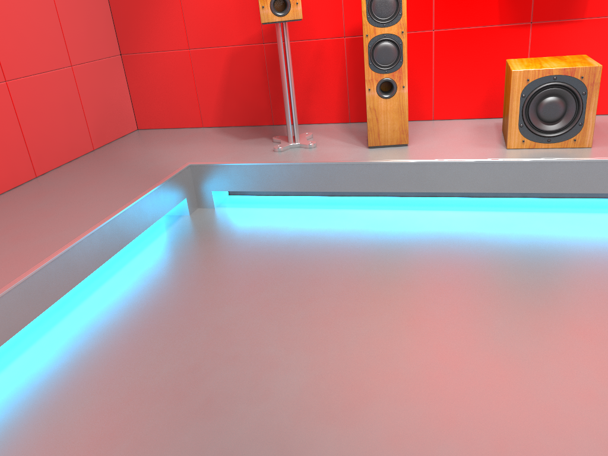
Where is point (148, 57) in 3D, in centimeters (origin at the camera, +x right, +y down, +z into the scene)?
(-101, -110, 342)

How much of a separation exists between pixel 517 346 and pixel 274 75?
228 cm

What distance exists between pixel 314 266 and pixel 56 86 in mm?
1876

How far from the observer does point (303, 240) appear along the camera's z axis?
2358 millimetres

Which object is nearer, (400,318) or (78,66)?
(400,318)

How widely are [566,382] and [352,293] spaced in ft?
2.47

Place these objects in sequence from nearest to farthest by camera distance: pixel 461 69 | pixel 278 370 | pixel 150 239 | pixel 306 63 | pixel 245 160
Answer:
pixel 278 370
pixel 150 239
pixel 245 160
pixel 461 69
pixel 306 63

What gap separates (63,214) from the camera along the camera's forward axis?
224 centimetres

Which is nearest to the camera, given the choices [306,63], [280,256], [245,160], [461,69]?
[280,256]

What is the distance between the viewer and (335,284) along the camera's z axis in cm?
198

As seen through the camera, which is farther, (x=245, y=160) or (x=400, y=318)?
(x=245, y=160)

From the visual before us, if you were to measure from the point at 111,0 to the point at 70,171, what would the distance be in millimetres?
1231

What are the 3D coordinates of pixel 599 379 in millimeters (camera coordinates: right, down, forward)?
(786, 404, 1401)

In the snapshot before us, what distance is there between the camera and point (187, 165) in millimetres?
2735

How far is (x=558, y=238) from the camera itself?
214cm

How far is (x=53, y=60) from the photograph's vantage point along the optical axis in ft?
9.48

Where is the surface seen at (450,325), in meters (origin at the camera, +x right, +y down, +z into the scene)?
(0.47, 0.31, 1.68)

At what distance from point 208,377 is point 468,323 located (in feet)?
2.72

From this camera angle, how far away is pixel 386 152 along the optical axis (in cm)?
261

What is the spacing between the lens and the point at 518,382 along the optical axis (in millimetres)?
1423

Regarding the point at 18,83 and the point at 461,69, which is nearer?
the point at 18,83

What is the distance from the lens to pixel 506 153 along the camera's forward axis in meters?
2.42

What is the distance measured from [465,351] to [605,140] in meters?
1.50
